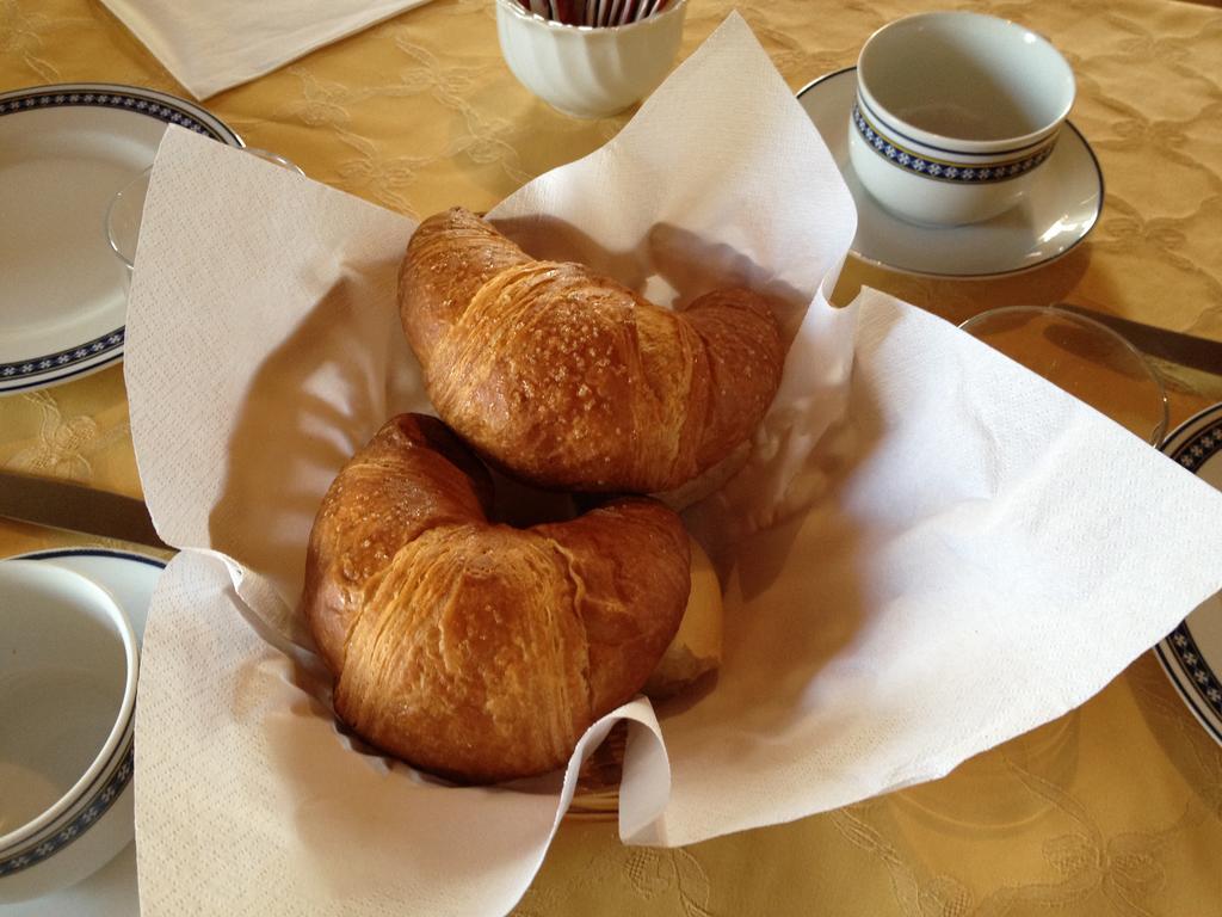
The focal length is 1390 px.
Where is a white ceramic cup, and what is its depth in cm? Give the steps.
Pixel: (956, 115)
Edge pixels: (863, 182), (1051, 47)
Size in the image = sqrt((1051 - 863)^2 + (182 - 47)^2) = 231 px
True size: about 10.1 cm
Distance = focal length * true size / size in the image = 1390 * 10.1 / 231 = 60.8 cm
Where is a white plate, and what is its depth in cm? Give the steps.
Pixel: (979, 241)
Edge pixels: (798, 102), (1084, 237)
Size in the image = sqrt((1084 - 798)^2 + (237 - 102)^2) = 316 px
True size: about 14.0 cm
Distance = focal length * true size / size in the image = 1390 * 14.0 / 316 = 61.6 cm
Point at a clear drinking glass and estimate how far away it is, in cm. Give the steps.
Pixel: (1079, 362)
Edge pixels: (988, 311), (1165, 411)
Size in the image = sqrt((1165 - 988)^2 + (411 - 311)^2) = 203 px
True size: about 8.5 cm
Distance = focal length * true size / size in the image = 1390 * 8.5 / 203 = 58.2 cm
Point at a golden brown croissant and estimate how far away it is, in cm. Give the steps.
Pixel: (481, 609)
Edge pixels: (309, 558), (658, 657)
Size in the image = sqrt((658 - 309)^2 + (657 - 558)^2) = 363 px
True size: about 12.3 cm
Distance = focal length * true size / size in the image = 1390 * 12.3 / 363 = 47.1 cm
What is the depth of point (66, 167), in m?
0.661
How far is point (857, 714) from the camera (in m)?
0.470
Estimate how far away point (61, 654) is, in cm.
51.4
